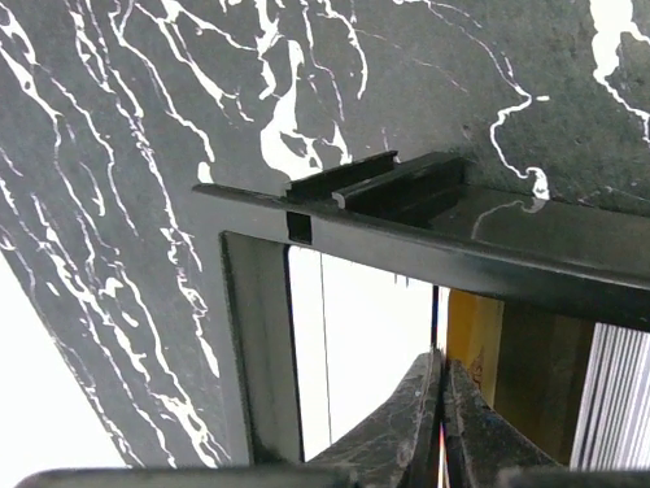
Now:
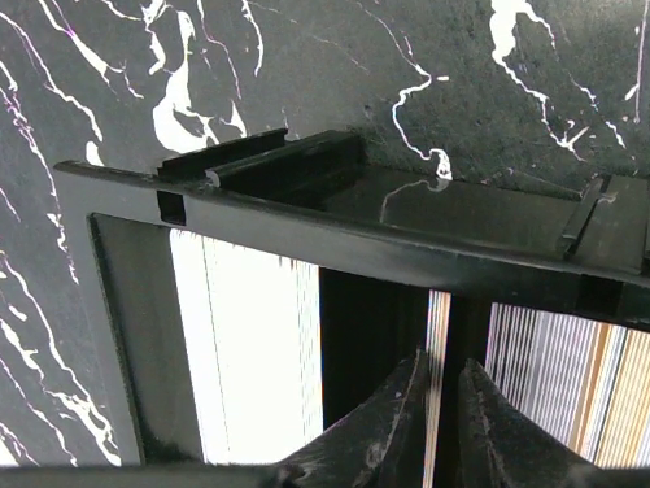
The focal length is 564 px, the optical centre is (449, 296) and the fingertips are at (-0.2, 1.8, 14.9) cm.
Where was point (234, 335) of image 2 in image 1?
[336, 344]
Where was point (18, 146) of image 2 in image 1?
[140, 166]
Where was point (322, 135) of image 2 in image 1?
[428, 157]
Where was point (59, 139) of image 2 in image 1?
[175, 160]
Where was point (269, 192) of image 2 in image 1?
[384, 213]
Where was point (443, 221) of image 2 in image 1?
[550, 242]
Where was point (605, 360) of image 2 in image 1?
out of view
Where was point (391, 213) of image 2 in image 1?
[486, 232]
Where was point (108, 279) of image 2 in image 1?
[233, 293]
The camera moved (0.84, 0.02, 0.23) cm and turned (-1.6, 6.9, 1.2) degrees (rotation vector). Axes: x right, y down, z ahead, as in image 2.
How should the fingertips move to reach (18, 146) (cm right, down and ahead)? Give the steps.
In image 1: (140, 166)
Lens distortion: too large to triangulate
Depth by eye ≈ 23.8 cm
Right of the camera ≈ -18.5 cm
Down from the camera ≈ -6.4 cm
Offset = (right, down, depth) - fingertips = (-18.5, -6.4, 23.8) - (-0.2, 1.8, 14.9) = (-18.3, -8.2, 8.9) cm
If I closed now, would that point be between the fingertips? no
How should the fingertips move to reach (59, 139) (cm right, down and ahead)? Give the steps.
In image 1: (175, 160)
Lens distortion: small, but there's too little parallax to triangulate reliably
Depth by eye ≈ 22.8 cm
Right of the camera ≈ -16.0 cm
Down from the camera ≈ -6.4 cm
Offset = (right, down, depth) - fingertips = (-16.0, -6.4, 22.8) - (-0.2, 1.8, 14.9) = (-15.8, -8.2, 7.9) cm
If I closed now, would that point be between the fingertips? no
